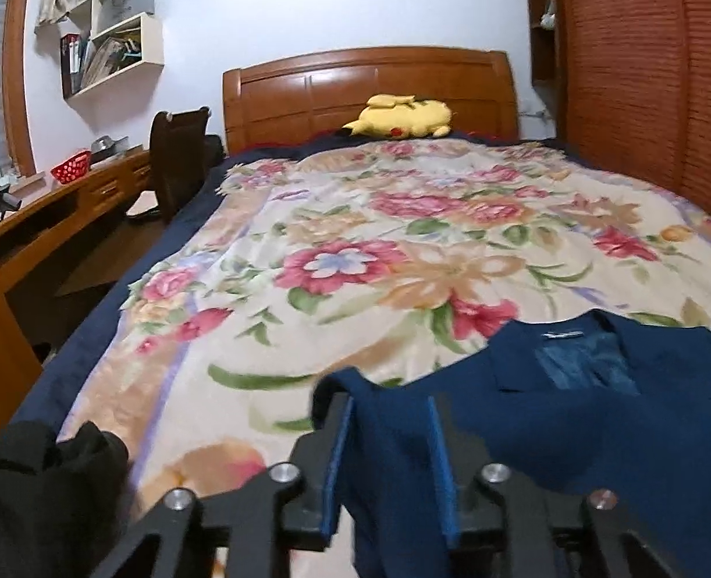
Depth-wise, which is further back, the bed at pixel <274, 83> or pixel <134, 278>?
Looks like the bed at pixel <274, 83>.

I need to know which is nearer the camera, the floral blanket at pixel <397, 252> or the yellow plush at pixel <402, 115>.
Pretty sure it's the floral blanket.

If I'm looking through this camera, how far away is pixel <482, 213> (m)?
It's 0.75 meters away.

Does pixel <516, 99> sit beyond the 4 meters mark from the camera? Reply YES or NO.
NO.

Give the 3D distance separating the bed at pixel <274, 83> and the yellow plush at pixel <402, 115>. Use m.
About 0.67 meters.

